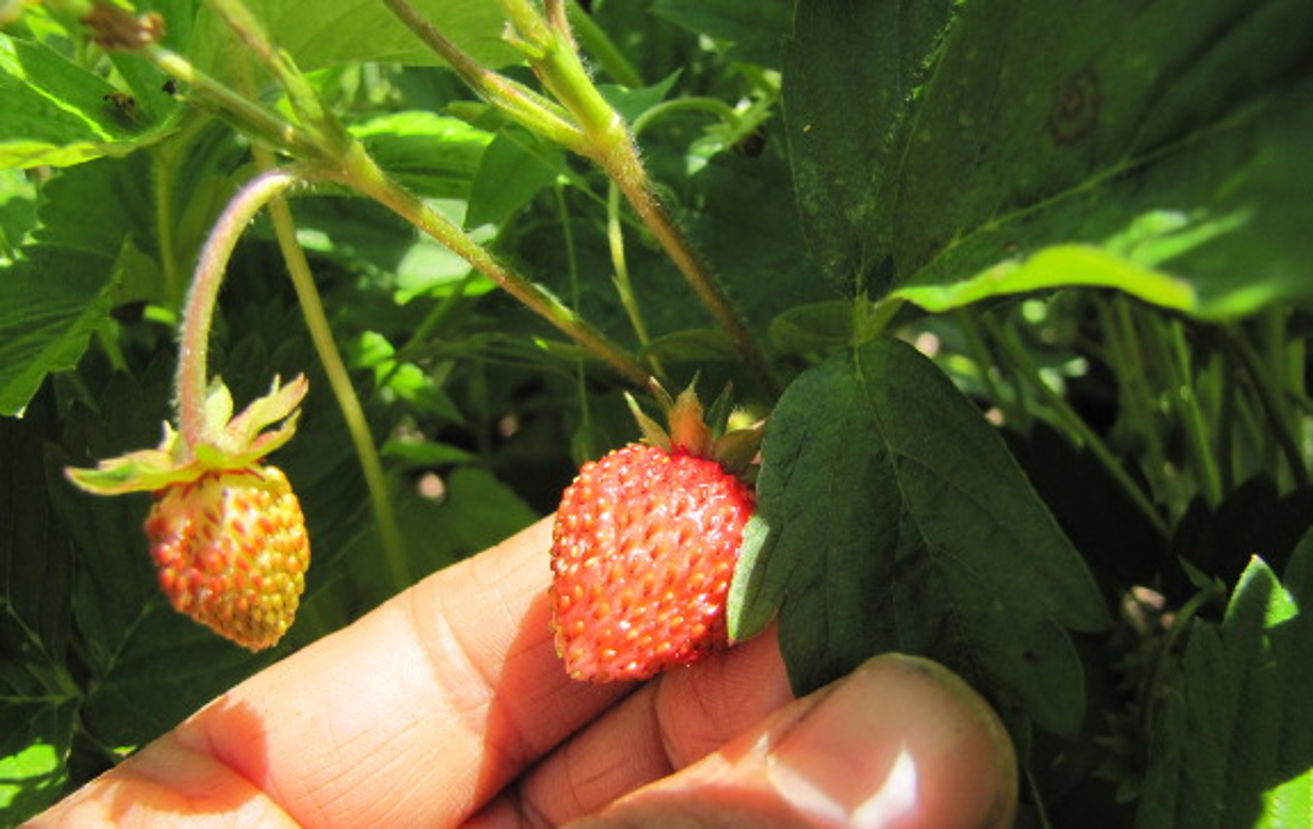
Which one is closer to the lens, the strawberry stem at <341, 384> or the green calyx at <206, 448>, in this image?
green calyx

Measure the green calyx at <206, 448> for me, longest side. Measure in centimetres. Roughly is fine.
2

narrower than 2.8 centimeters, the red strawberry at <651, 549>? (yes/no)
Yes

Check whether the width of the green leaf at <912, 537> is under 5 centimeters. (yes/no)
Yes

